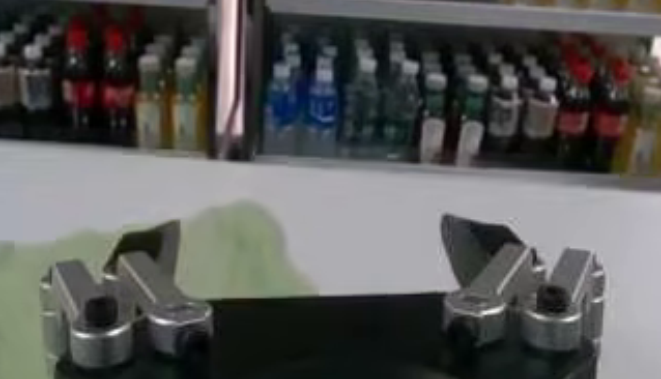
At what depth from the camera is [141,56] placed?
1312 millimetres

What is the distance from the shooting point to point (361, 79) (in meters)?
1.27

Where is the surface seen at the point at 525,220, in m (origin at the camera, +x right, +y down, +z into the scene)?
(0.125, 0.019, 0.440)

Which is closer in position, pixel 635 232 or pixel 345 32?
pixel 635 232

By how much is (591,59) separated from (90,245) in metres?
1.22

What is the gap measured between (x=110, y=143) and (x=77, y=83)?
135 millimetres

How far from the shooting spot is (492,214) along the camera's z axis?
1.451 ft

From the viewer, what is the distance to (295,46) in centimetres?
141.3

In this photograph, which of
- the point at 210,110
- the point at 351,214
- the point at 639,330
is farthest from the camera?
the point at 210,110

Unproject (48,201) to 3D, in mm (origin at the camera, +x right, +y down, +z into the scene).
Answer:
(-170, 7, 409)

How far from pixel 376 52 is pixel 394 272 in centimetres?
106.6

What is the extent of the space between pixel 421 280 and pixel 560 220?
12.3cm

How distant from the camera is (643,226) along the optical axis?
443 millimetres

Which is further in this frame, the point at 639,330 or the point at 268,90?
the point at 268,90

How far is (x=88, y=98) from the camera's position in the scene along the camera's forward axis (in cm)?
129.4

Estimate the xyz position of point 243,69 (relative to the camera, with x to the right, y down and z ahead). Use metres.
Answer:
(-0.156, -0.216, 1.204)

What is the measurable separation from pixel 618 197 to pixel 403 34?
106.3 cm

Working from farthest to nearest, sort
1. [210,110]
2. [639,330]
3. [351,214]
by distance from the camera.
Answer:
[210,110]
[351,214]
[639,330]

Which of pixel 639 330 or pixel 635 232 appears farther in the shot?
pixel 635 232

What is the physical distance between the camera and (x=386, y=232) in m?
0.41

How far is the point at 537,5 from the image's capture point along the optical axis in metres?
1.23

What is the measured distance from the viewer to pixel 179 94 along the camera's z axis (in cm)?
129.6

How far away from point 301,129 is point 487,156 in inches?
14.71
